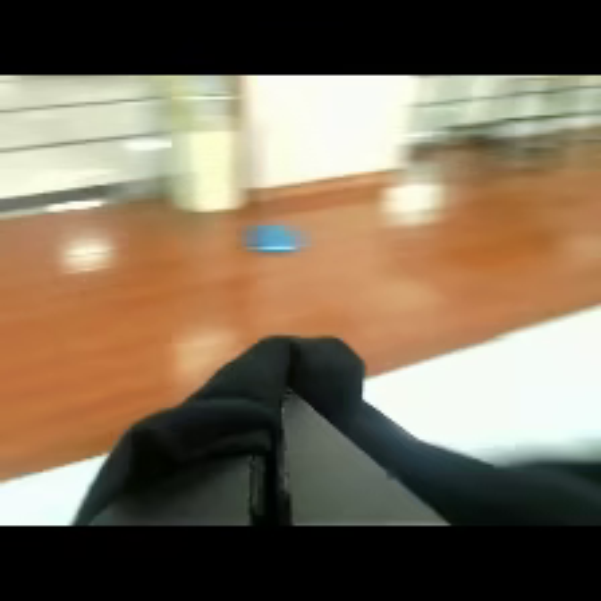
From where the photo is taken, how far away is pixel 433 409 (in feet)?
3.368

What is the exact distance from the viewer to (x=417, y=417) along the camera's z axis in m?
1.010

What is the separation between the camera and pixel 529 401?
1054 millimetres

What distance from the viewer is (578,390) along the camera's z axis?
1084mm

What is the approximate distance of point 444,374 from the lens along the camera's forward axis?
3.614 ft

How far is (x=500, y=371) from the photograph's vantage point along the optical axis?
3.654ft

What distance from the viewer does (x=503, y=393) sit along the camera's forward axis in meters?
1.067

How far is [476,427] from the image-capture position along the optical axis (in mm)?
997
